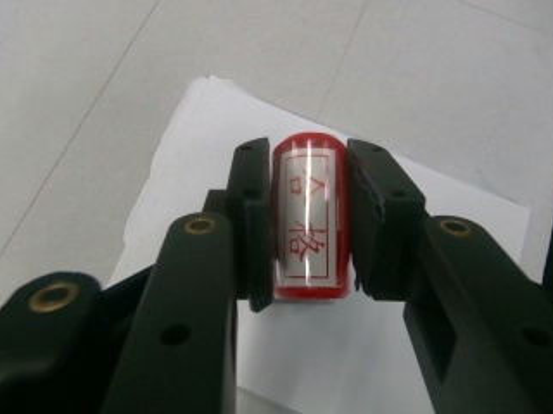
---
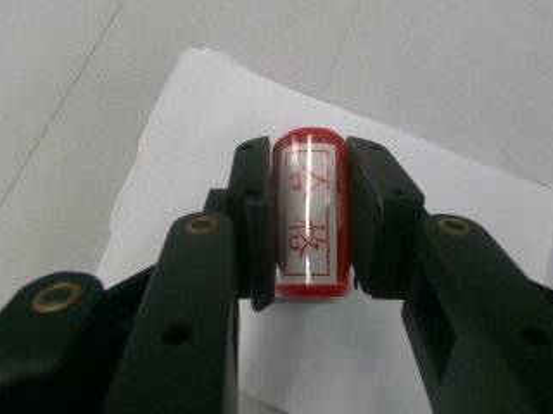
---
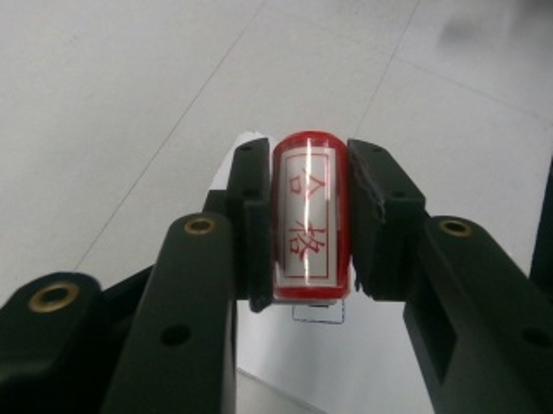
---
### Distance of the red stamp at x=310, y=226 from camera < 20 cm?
Yes

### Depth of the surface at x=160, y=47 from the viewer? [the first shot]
The depth is 17.1 cm.

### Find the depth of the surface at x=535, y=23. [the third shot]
It's about 25.6 cm away.

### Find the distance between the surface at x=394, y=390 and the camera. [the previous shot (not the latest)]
Looks like 12.2 cm.

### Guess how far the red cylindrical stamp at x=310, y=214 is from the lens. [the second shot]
I'd estimate 10.3 cm.

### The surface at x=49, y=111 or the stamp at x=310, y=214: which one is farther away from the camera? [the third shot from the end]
Probably the surface at x=49, y=111.

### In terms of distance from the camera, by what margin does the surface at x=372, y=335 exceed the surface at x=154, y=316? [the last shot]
My estimate is 11.3 cm.

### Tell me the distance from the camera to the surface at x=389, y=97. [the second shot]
14.8 cm or so.

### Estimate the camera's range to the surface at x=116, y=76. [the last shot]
It's 21.9 cm away.

